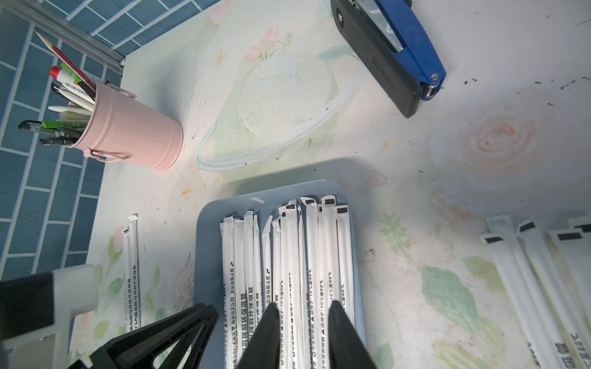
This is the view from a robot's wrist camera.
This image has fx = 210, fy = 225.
1. Report the depth value at the pink cup at pixel (132, 133). Use centimetres. Round it. Format: JSON
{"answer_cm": 30}
2. how far is the pink cup at pixel (132, 133) off the gripper centerline, left or right? Use centimetres. Round it. Format: JSON Use signs: + is left.
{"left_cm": 24}
3. Which way in the onboard image, up or down, gets the tool pointing at the pink cup at pixel (132, 133)? Format: JSON
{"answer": "up"}
